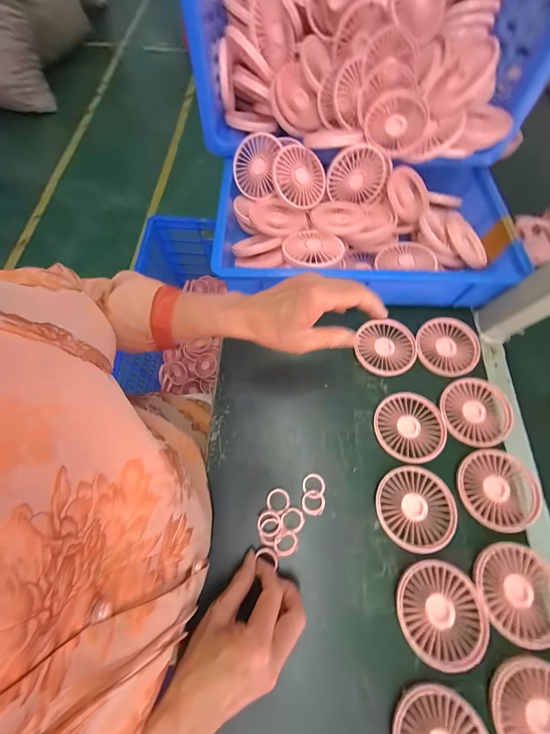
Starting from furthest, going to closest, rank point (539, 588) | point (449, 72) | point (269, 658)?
point (449, 72), point (539, 588), point (269, 658)

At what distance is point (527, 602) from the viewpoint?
0.278 metres

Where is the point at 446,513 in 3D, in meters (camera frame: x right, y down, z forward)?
(0.203, 0.173, 0.309)

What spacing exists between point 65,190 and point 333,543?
1918mm

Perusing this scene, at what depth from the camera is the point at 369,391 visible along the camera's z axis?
374 millimetres

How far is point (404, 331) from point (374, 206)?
216 millimetres

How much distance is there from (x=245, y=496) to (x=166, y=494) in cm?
13.0

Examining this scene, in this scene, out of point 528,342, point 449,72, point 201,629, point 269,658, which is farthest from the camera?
point 528,342

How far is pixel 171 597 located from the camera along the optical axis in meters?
0.206

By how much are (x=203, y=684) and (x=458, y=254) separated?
585 mm

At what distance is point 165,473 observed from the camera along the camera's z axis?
0.222m

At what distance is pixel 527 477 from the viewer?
0.320m

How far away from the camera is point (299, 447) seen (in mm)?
345

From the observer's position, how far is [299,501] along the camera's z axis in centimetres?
31.8

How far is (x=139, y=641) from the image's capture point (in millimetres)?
177

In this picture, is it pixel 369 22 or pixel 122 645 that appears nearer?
pixel 122 645

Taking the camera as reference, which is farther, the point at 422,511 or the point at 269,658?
the point at 422,511

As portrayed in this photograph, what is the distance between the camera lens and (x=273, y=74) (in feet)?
1.283

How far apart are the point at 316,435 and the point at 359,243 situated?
0.301 metres

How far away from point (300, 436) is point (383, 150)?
0.425m

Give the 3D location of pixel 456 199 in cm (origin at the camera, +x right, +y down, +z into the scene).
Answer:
(30.8, -28.4, 44.3)

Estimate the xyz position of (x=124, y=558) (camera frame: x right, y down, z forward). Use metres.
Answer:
(-0.108, 0.138, 0.188)

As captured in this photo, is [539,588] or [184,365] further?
[184,365]
